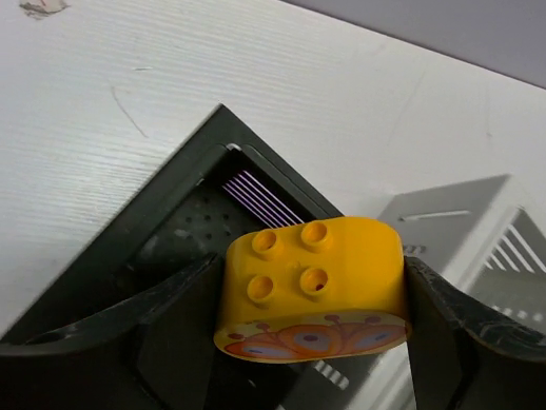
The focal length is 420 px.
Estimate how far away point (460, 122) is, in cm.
40.0
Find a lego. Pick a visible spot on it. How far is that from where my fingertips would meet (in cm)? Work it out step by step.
Where the fingertips would meet: pixel (313, 265), depth ≈ 14.9 cm
Lego: pixel (313, 289), depth ≈ 11.6 cm
Forward = object depth − fingertip depth = 11.6 − 14.9 = -3.3 cm
Right of the fingertips ≈ 0.1 cm
Down from the fingertips ≈ 0.3 cm
Distance = √(forward² + right² + down²) = √((-3.3)² + 0.1² + 0.3²) = 3.3 cm
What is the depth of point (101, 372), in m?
0.068
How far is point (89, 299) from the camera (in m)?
0.156
